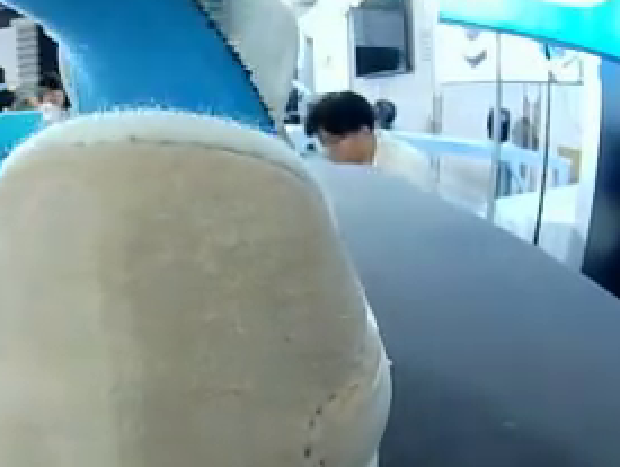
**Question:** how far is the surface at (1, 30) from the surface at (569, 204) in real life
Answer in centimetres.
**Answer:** The distance from the surface at (569, 204) to the surface at (1, 30) is 625cm.

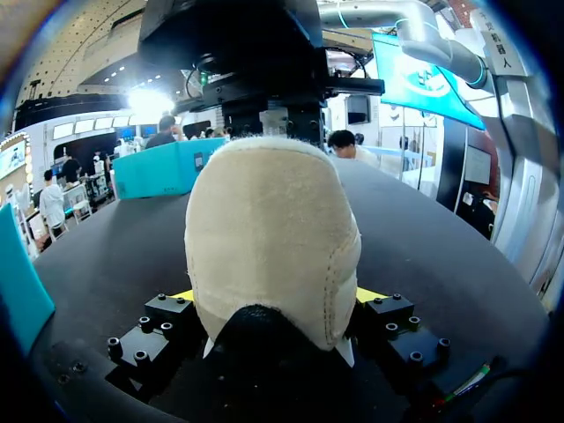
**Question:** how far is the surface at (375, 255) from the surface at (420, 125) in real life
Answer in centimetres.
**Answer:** The distance from the surface at (420, 125) to the surface at (375, 255) is 370cm.

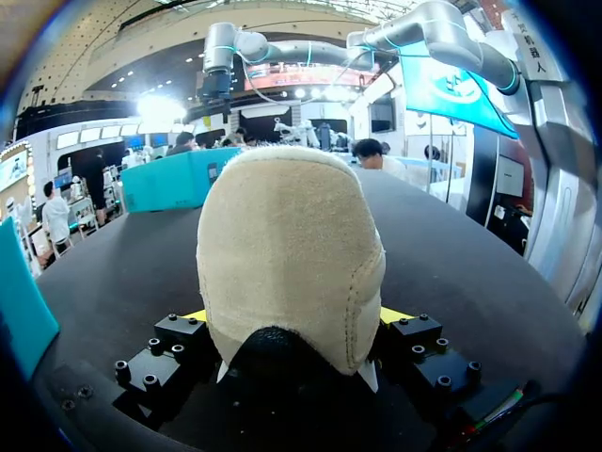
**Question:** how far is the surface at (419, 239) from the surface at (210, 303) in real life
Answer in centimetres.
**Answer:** The distance from the surface at (210, 303) to the surface at (419, 239) is 28cm.

